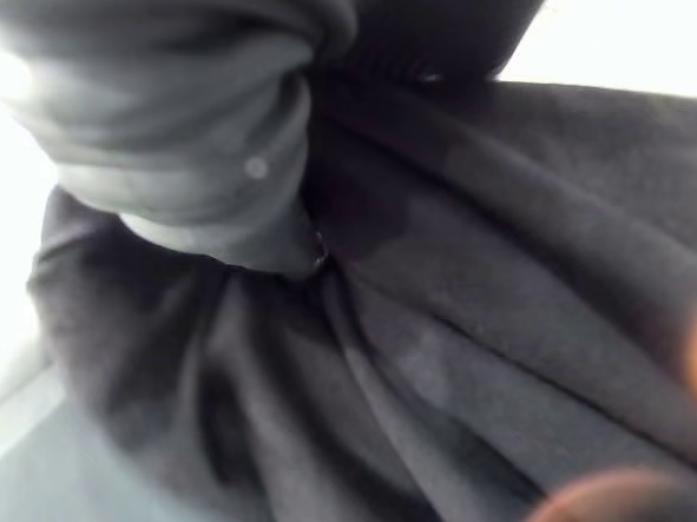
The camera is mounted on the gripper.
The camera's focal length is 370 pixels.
Query: Please report the distance between the lens and pixel 441,292. Round it. Reply in plain English.
Result: Relative to the camera, pixel 441,292 sits at a depth of 8 cm.
Query: Does pixel 520,334 lie beyond 17 cm of the camera?
Result: no
Query: Next, the distance between pixel 681,330 and pixel 319,60. Round it. Reply in plain English.
Result: Pixel 319,60 lies at a distance from pixel 681,330 of about 8 cm.
Query: How far does the camera sit from pixel 689,424? Round it. Reply in plain English.
Result: Relative to the camera, pixel 689,424 sits at a depth of 6 cm.
Query: What is the depth value of pixel 319,60? Round it. Reply in plain English.
Result: Pixel 319,60 has a depth from the camera of 7 cm.
